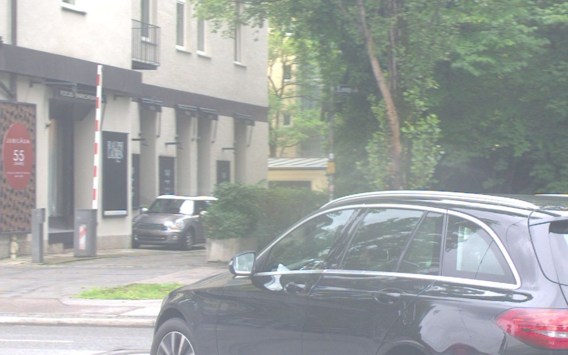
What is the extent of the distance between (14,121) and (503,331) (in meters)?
24.7

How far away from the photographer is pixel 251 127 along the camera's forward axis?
4928 cm

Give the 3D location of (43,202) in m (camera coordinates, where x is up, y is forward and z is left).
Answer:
(-0.53, 31.30, 5.12)

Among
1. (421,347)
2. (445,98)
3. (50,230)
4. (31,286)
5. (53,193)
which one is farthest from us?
(53,193)

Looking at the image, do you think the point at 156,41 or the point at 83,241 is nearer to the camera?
the point at 83,241

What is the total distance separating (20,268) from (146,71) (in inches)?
376

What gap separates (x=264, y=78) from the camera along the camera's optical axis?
4950cm

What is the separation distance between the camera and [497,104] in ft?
94.2

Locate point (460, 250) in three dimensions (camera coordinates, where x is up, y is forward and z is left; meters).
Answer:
(-0.36, 7.29, -0.87)

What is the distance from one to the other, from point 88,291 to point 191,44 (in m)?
21.1

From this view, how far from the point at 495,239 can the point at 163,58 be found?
1352 inches

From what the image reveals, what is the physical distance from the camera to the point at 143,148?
122 ft

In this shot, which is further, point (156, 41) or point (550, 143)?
point (156, 41)

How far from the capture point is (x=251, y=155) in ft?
162

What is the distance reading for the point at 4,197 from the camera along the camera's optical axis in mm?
30120

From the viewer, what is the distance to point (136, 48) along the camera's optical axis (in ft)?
120

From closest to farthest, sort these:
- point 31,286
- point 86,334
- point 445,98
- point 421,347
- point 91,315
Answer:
point 421,347 < point 86,334 < point 91,315 < point 31,286 < point 445,98

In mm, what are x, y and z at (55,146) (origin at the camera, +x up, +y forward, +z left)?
(684, 32359, 5032)

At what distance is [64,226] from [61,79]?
3.26m

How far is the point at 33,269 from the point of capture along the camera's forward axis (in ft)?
91.6

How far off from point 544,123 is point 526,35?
2.04 meters

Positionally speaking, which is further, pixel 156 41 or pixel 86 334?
pixel 156 41

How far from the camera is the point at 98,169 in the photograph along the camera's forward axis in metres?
35.3
